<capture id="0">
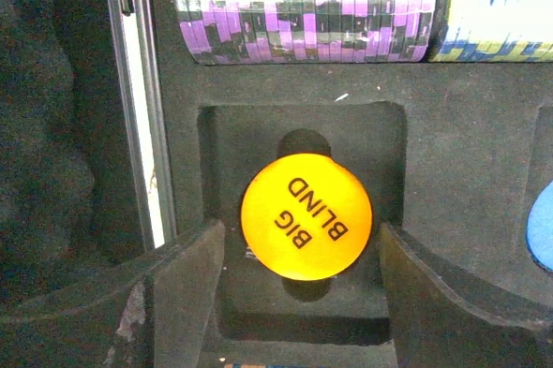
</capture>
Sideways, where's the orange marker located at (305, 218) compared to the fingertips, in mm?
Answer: 3 millimetres right.
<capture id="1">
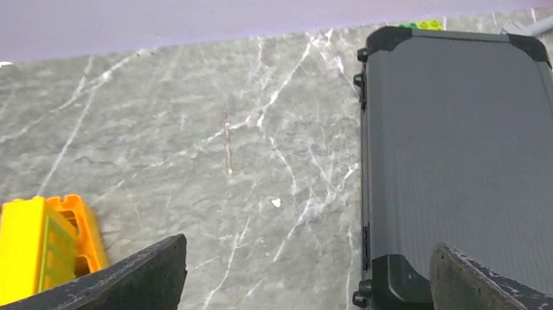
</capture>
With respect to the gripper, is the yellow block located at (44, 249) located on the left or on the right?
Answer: Left.
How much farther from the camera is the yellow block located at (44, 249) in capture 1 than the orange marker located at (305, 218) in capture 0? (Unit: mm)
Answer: 186 millimetres.
